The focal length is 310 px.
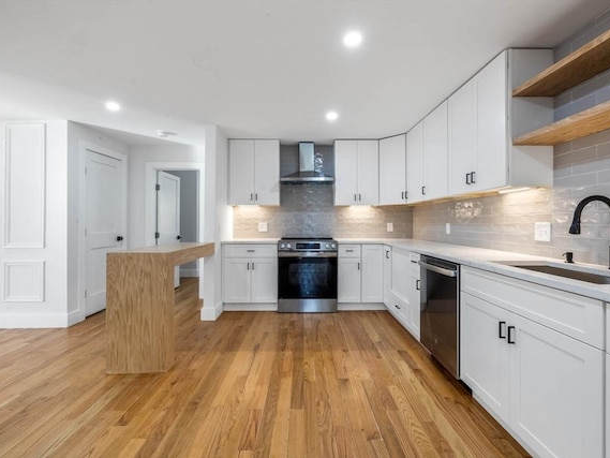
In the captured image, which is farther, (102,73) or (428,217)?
(428,217)

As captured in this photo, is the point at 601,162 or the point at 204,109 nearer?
the point at 601,162

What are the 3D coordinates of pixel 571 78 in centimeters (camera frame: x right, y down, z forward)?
(153, -86, 180)

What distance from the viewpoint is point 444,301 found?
2298 millimetres

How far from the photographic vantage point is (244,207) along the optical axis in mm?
4544

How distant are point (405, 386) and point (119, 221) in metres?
4.19

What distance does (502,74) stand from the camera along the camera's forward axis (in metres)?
2.05

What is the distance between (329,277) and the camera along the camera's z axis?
3.93 meters

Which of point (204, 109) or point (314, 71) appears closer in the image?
point (314, 71)

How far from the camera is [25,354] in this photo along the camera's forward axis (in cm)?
277

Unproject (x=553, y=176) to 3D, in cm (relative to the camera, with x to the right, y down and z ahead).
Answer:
(161, -34, 203)

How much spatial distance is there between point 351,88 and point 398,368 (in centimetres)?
231

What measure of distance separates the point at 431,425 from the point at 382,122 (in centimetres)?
293

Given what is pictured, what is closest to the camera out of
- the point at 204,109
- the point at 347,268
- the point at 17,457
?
the point at 17,457

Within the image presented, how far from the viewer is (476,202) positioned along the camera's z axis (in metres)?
2.93

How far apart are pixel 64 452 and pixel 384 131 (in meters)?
3.95

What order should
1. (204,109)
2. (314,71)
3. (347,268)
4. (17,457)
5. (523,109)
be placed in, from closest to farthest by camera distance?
1. (17,457)
2. (523,109)
3. (314,71)
4. (204,109)
5. (347,268)

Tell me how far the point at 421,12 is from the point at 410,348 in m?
2.55

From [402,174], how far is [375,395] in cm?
271

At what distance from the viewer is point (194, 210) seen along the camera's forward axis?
281 inches

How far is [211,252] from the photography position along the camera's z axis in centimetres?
355

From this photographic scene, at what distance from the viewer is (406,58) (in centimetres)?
217

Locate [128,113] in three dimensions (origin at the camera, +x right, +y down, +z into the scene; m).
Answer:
(-1.84, -1.20, 3.28)
